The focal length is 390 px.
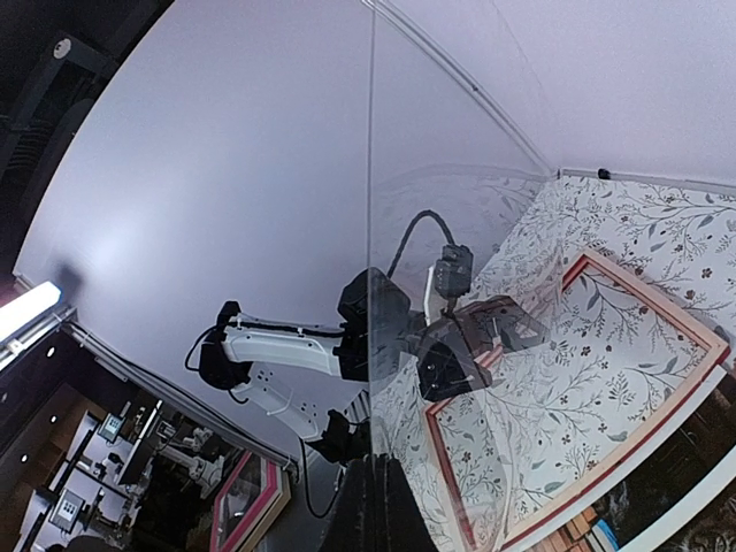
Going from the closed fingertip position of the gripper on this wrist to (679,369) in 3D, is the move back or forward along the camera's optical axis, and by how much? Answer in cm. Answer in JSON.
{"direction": "forward", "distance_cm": 27.1}

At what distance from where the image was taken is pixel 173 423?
1.026m

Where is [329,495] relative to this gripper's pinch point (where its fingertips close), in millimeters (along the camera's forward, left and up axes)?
(676, 90, -436)

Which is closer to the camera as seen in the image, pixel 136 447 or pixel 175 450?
pixel 136 447

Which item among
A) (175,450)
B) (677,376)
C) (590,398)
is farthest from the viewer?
(175,450)

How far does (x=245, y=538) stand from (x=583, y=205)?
44.49 inches

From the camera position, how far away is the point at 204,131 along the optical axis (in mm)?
735

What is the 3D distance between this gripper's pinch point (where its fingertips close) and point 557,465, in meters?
0.462

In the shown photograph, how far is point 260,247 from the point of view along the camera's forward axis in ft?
2.709

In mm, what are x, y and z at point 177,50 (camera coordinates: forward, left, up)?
(671, 408, 475)

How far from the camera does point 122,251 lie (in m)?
0.757

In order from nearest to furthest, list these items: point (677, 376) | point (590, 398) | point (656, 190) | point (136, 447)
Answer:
point (677, 376) < point (590, 398) < point (656, 190) < point (136, 447)

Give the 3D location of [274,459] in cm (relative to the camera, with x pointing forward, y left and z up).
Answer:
(94.5, 25.5, -49.5)

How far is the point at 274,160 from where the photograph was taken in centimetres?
78.3

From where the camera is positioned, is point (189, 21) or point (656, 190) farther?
point (189, 21)

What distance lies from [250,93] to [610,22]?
67.2 cm

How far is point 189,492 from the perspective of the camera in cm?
321.3

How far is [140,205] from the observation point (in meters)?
0.743

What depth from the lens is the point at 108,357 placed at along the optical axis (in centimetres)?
80.4

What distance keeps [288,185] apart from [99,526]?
3.573 m

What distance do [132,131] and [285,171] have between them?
356 millimetres

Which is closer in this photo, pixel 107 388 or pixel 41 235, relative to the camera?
pixel 41 235

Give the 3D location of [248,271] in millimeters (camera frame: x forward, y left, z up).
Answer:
(833, 265, 4)

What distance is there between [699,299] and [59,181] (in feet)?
3.934

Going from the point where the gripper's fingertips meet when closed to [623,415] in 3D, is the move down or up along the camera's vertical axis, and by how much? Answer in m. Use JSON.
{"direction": "down", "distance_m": 0.125}

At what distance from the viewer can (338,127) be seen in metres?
0.793

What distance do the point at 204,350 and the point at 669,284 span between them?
68.0 centimetres
